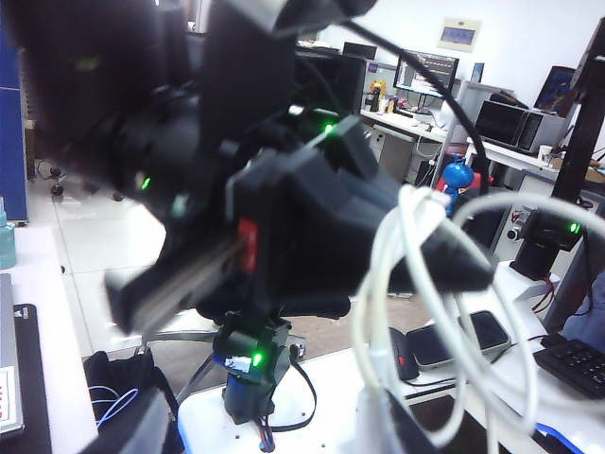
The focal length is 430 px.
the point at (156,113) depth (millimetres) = 189
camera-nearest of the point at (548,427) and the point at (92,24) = point at (92,24)
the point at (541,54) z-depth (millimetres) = 3557
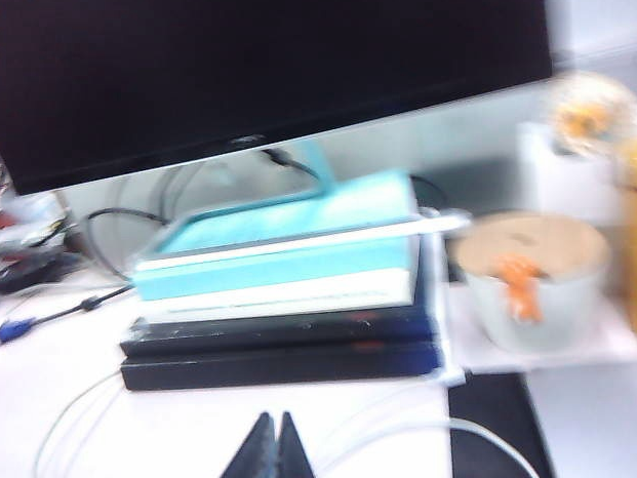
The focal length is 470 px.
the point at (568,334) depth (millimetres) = 341
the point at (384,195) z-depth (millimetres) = 471
